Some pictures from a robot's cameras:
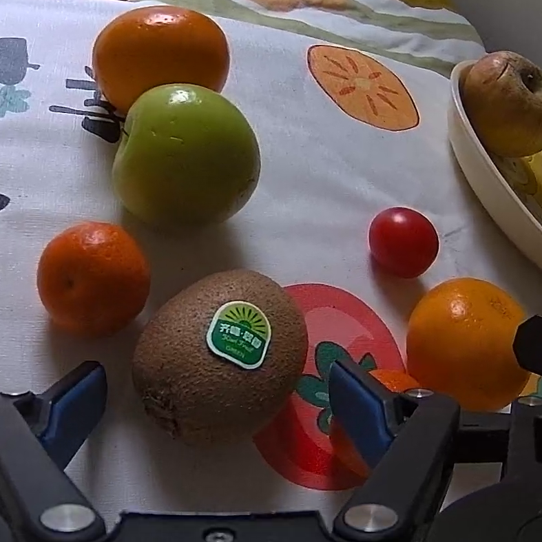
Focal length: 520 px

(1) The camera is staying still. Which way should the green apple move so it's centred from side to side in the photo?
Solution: right
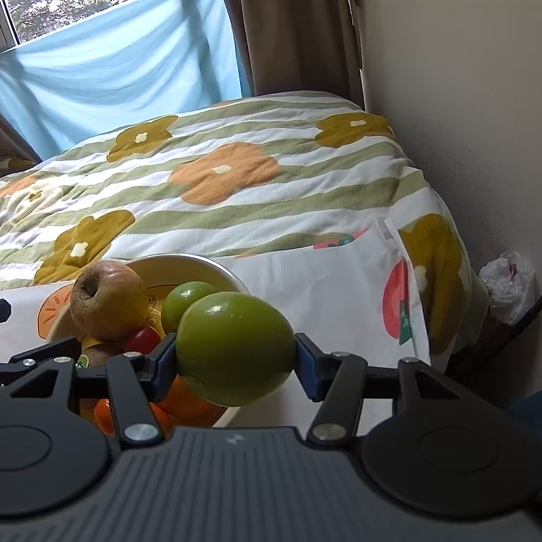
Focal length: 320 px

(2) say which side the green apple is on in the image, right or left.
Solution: left
